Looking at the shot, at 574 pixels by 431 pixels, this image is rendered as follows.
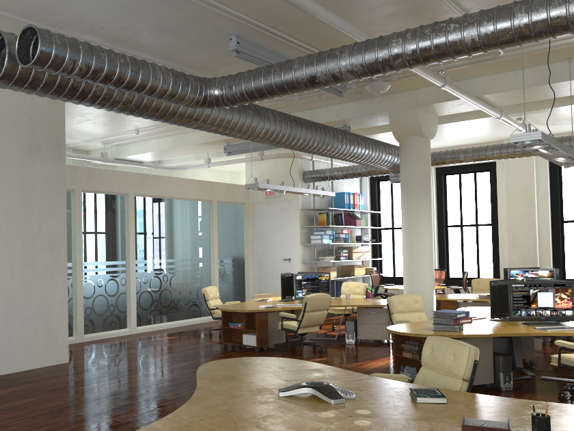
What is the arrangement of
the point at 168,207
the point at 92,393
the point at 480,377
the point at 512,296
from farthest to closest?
1. the point at 168,207
2. the point at 512,296
3. the point at 480,377
4. the point at 92,393

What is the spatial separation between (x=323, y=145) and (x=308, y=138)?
20.8 inches

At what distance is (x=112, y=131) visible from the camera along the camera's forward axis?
1301 centimetres

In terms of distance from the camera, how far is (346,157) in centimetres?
1106

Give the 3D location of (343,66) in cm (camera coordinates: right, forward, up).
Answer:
(51, 596, 141)

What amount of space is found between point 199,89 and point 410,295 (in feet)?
16.9

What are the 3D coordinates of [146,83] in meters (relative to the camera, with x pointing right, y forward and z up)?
(-1.39, 5.93, 1.31)

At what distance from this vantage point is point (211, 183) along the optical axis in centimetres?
1521

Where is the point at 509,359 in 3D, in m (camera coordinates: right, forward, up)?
(2.67, 8.02, -1.77)

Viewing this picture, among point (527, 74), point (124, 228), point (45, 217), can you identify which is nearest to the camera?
point (45, 217)

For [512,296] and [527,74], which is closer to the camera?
[512,296]

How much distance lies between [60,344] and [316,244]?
7.92 metres

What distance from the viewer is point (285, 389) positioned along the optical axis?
433 cm

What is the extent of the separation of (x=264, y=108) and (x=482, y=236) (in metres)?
16.8

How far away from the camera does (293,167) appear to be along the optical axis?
52.2 feet

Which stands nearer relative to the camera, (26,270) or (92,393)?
(92,393)

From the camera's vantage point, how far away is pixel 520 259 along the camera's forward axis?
16.5 meters

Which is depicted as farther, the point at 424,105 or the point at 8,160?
the point at 424,105

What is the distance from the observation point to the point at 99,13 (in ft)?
21.5

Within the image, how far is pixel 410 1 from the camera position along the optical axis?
7.02 metres

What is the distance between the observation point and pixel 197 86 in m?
6.58

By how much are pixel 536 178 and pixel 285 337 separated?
8.69 m

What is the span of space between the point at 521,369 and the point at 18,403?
685cm
